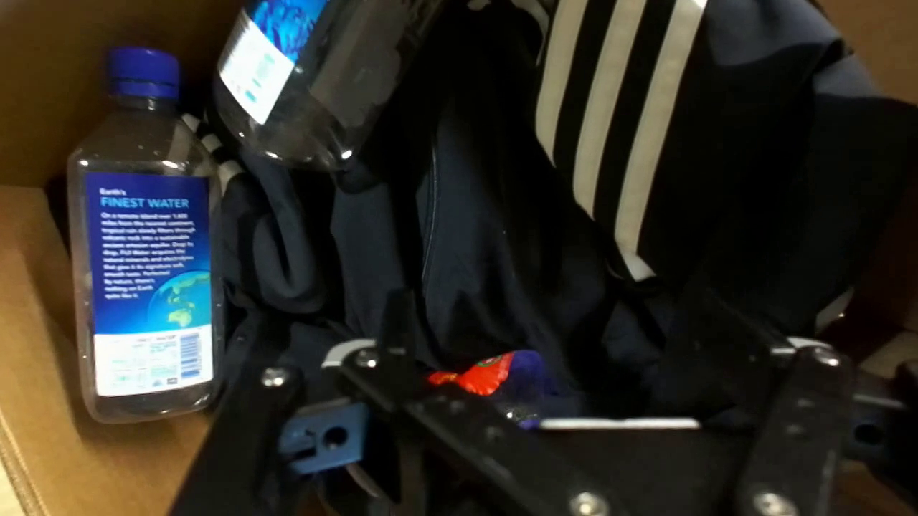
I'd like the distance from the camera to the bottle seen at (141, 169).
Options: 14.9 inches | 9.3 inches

9.3 inches

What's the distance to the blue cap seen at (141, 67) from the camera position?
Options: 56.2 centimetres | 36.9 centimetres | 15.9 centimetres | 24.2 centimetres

24.2 centimetres

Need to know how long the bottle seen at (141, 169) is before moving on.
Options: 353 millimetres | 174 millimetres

174 millimetres

